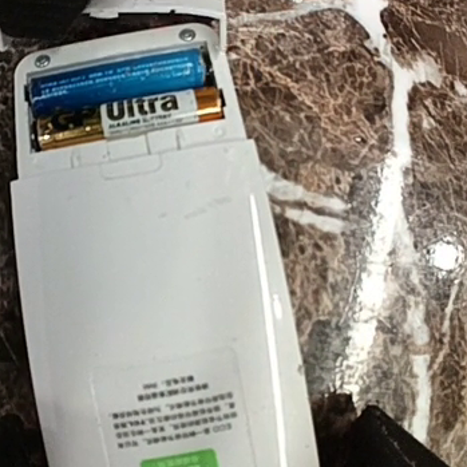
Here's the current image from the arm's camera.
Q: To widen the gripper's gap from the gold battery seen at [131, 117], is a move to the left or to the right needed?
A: right
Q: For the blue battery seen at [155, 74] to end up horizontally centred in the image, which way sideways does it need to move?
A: right
